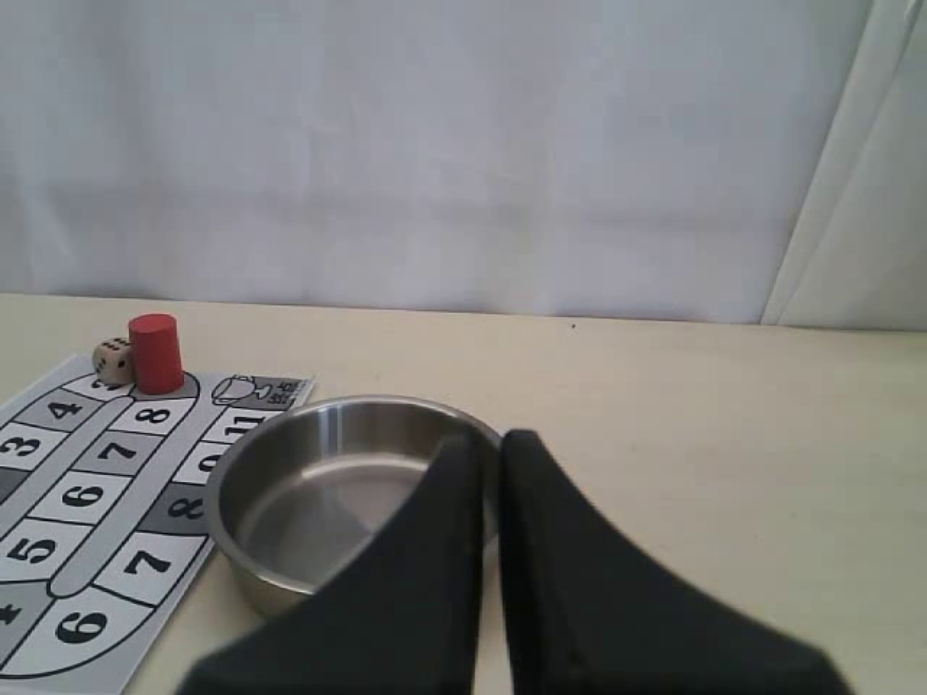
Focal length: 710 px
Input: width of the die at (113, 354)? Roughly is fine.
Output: 3 cm
